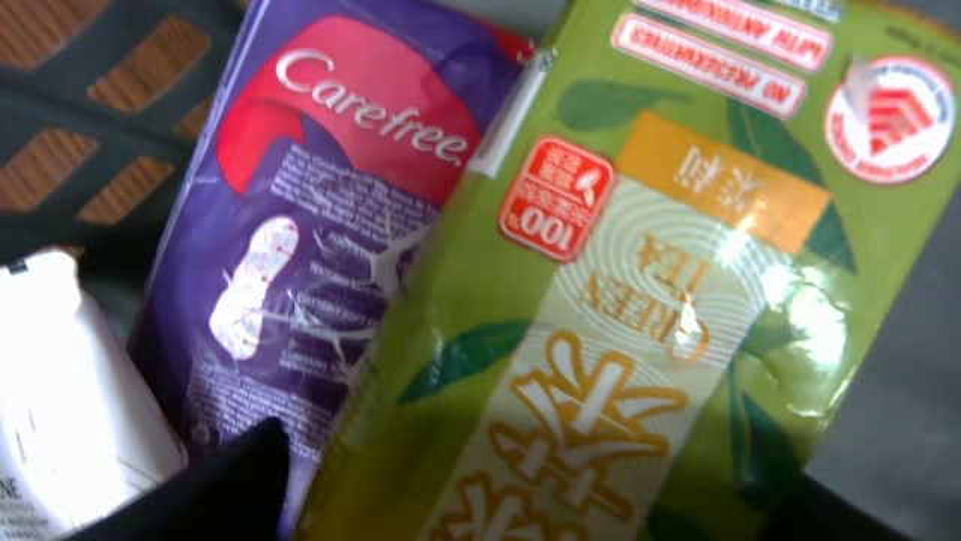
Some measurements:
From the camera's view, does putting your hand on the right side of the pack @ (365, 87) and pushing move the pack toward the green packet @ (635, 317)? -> No
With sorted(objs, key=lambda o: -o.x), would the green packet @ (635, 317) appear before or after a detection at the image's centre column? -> Before
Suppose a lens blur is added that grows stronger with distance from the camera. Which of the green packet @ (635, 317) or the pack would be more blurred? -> The pack
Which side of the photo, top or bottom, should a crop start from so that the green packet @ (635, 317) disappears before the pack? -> Bottom
